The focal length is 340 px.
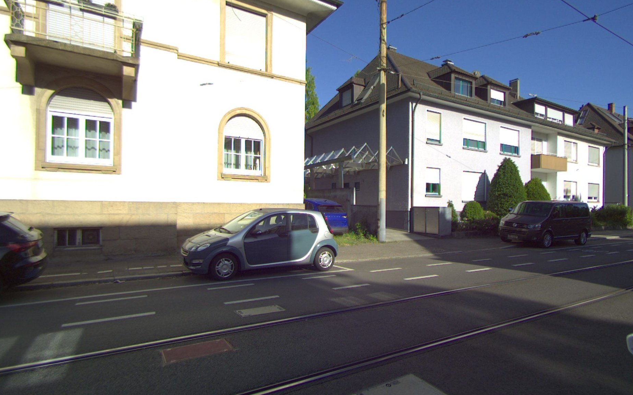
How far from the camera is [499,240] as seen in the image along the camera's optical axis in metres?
15.2

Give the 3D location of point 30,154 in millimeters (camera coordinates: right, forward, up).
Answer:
(-6817, 8047, 982)

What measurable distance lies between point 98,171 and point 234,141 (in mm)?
4318

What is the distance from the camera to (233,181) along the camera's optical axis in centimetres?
1095

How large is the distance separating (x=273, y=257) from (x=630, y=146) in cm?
4107

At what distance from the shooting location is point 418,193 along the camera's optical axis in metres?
18.0

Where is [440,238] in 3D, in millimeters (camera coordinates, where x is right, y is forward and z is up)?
(5502, 15064, -1775)

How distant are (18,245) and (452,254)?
37.7 feet

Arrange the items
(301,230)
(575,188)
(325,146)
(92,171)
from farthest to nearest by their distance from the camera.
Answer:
(575,188) → (325,146) → (92,171) → (301,230)

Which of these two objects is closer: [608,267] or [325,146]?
[608,267]

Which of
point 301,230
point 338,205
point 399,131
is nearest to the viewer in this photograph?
point 301,230

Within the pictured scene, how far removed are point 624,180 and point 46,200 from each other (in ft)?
146

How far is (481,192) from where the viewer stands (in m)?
21.1

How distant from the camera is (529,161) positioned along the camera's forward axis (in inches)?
928

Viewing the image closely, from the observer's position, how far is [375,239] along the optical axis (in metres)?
14.0

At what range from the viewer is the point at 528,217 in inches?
570

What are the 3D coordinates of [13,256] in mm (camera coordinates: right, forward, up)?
(-4824, 5372, -902)

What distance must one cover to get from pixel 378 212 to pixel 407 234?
10.4 feet

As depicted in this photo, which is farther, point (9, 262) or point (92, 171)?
point (92, 171)

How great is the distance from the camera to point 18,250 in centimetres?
542

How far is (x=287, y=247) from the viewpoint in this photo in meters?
7.85

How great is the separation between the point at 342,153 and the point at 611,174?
3021 centimetres
